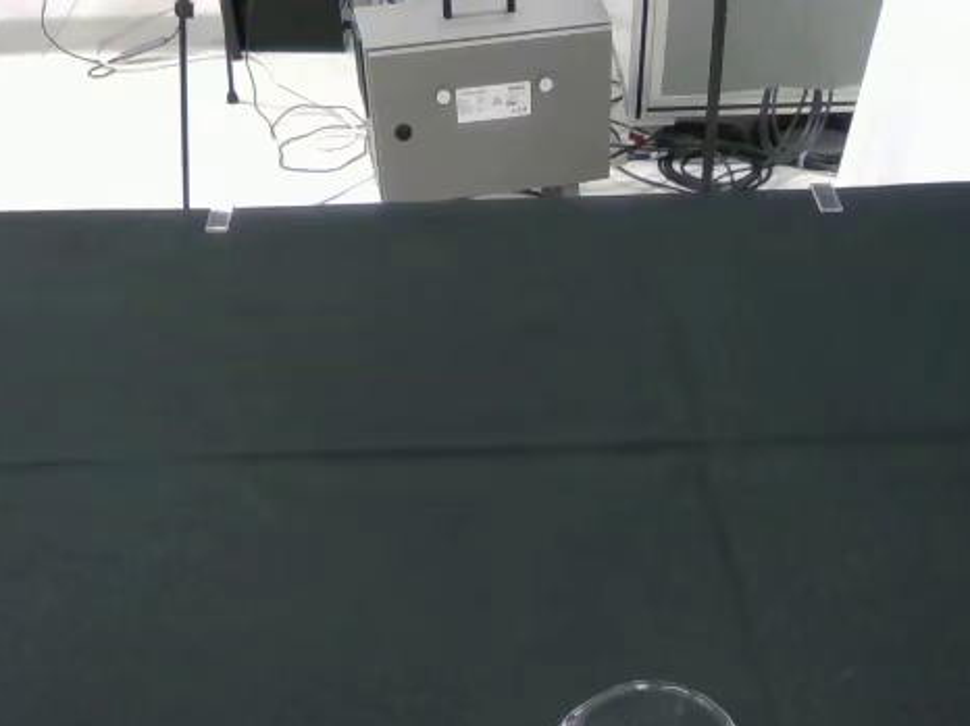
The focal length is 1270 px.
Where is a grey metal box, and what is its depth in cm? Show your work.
Location: (486, 98)
Edge pixels: (366, 102), (608, 90)
Span in the image = √((608 - 366)² + (102 - 90)²) = 242 px
Physical span ≈ 39.3 cm
Depth = focal length × physical span / span in the image = 1270 × 39.3 / 242 = 206.2 cm
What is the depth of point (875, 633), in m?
0.682
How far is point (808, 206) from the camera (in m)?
1.046
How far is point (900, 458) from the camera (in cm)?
79.4
